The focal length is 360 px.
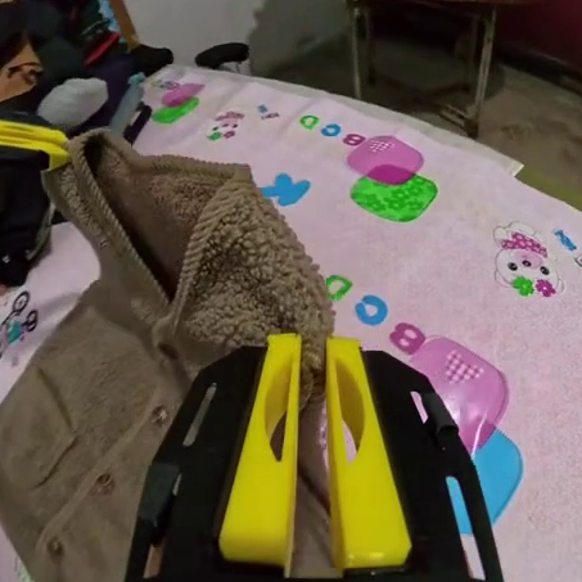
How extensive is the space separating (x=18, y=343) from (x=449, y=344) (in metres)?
0.718

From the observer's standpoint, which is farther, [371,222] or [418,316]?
[371,222]

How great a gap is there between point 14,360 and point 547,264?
899mm

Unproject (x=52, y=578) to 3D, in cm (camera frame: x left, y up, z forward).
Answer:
(31.3, -34.5, 30.1)

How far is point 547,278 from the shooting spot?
1.424 feet

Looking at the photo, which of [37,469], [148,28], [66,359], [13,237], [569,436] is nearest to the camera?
[569,436]

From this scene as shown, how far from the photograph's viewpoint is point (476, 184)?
54.9 centimetres

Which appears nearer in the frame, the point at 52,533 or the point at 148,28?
the point at 52,533

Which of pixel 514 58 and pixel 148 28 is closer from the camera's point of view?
pixel 148 28

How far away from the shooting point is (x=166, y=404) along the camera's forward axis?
39.8cm

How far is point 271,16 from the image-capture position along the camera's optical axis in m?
2.185

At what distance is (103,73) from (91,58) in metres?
0.216

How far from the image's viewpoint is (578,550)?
0.243 m

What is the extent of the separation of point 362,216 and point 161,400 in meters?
0.392

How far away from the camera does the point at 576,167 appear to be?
152.8cm

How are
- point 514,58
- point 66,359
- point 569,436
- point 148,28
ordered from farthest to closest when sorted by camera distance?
point 514,58 > point 148,28 > point 66,359 > point 569,436

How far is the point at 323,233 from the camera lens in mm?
546

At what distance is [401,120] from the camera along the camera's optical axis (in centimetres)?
67.5

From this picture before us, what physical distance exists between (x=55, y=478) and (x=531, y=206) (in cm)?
81.4

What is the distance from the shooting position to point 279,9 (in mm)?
2185

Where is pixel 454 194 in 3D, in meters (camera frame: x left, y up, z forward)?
(-0.262, 0.162, 0.543)

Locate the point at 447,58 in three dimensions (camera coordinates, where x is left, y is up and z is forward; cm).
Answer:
(-115.3, 182.0, 231.7)

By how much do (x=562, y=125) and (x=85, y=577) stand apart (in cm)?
279.7
